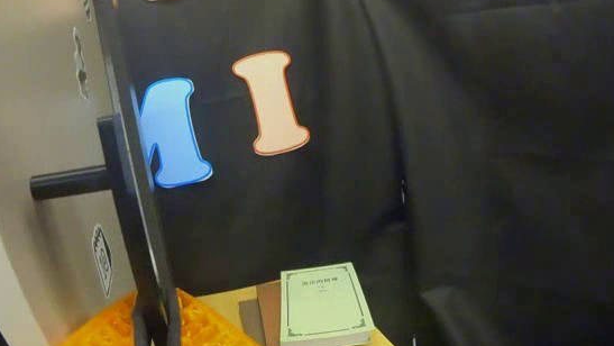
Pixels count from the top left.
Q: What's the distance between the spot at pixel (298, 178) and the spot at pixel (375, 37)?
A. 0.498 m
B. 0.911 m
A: A.
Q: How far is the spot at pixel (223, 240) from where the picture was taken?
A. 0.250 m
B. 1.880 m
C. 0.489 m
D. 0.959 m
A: D.
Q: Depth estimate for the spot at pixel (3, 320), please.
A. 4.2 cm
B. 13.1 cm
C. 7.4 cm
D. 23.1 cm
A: C.
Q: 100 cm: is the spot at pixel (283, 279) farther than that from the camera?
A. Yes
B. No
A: B.
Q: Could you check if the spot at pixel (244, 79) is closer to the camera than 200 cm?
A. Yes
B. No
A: A.
